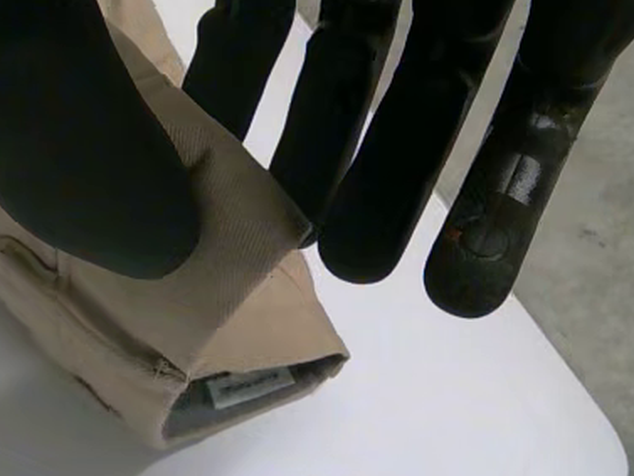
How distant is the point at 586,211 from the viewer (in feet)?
2.468

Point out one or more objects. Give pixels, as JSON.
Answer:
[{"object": "shorts", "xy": [120, 318]}]

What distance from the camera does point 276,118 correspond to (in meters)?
0.638

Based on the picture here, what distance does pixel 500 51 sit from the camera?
749mm

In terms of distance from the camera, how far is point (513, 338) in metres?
0.722

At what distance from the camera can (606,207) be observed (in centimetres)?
74.2

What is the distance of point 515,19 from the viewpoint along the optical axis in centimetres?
73.8

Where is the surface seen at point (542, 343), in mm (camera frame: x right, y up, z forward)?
(256, -122, 770)

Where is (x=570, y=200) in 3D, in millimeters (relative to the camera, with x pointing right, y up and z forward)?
(278, 39, 757)

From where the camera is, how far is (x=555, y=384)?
730mm

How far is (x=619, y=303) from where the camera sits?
2.489ft
